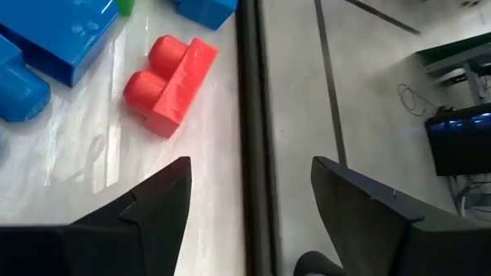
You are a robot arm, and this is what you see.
1. How far forward until the jaws are level with the red block at (169, 84)?
approx. 7.6 centimetres
2. Checking alignment with the red block at (169, 84): does the arm go left or right?
left
3. The dark frame rail at (248, 101): how far in front of the fingers, along the direction the hand points?
approx. 11.9 centimetres
